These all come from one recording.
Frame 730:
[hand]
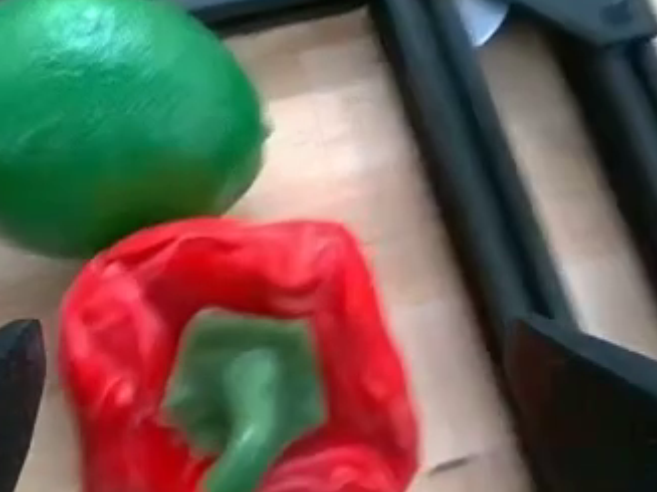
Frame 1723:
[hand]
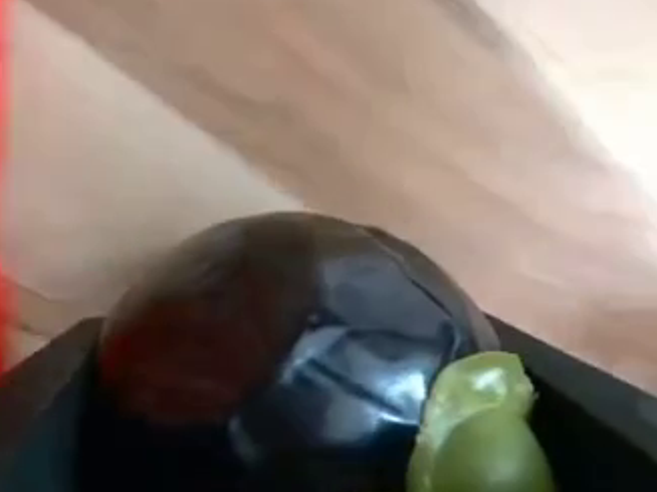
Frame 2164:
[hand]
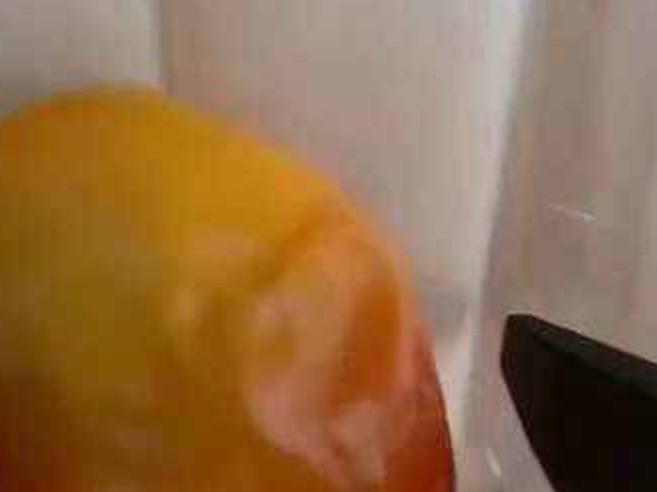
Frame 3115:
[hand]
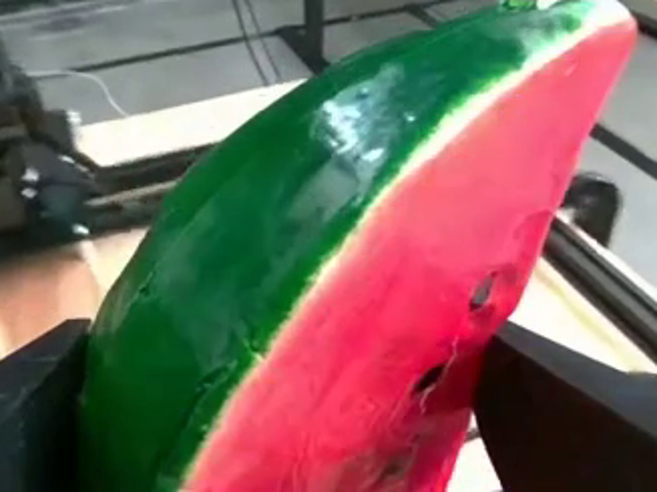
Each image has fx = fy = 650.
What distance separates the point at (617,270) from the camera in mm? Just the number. 460
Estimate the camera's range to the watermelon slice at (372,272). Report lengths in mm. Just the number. 72
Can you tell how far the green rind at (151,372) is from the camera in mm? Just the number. 72
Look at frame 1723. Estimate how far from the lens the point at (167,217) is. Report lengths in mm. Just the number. 120
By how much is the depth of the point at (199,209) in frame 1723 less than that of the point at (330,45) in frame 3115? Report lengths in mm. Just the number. 2777
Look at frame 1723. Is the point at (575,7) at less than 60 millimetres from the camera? Nope.
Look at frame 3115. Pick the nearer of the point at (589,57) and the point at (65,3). point at (589,57)
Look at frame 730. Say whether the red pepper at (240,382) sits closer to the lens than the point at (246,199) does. Yep.
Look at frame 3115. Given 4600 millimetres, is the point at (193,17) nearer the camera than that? Yep.
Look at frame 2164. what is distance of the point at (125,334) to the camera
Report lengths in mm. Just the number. 69
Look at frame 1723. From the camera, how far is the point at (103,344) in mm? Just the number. 87
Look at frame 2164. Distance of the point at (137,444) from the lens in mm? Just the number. 70
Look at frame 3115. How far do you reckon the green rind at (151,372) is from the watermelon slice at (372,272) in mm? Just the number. 27
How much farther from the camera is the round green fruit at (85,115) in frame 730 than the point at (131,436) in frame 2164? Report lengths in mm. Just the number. 67
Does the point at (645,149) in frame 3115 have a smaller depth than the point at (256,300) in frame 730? Nope.
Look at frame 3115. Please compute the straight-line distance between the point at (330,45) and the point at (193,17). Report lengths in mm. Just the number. 769
